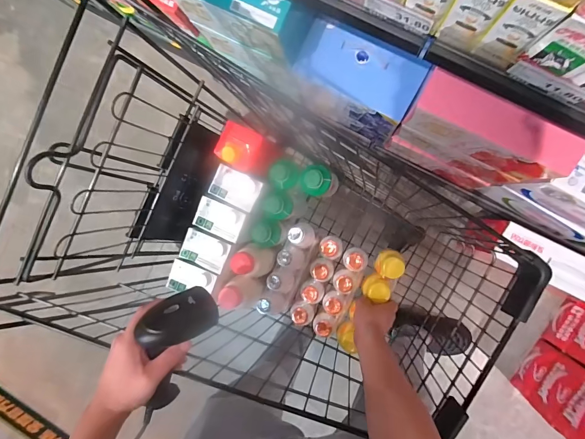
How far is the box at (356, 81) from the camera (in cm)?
83.2
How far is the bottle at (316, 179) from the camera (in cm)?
65.5
